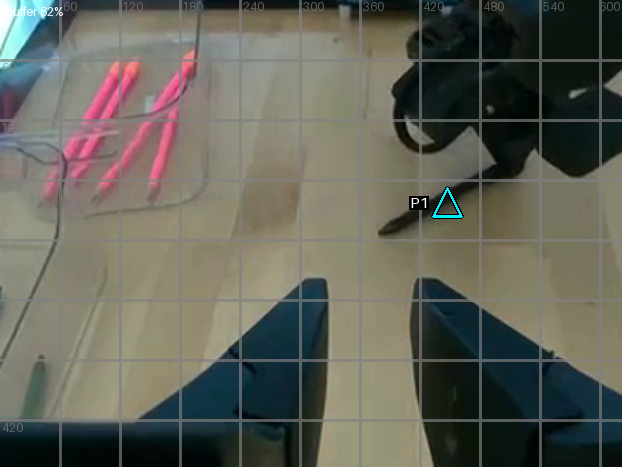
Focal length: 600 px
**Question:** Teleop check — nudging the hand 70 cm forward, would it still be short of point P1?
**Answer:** No.

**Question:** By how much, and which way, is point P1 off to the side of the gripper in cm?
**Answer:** 9.0 cm to the right.

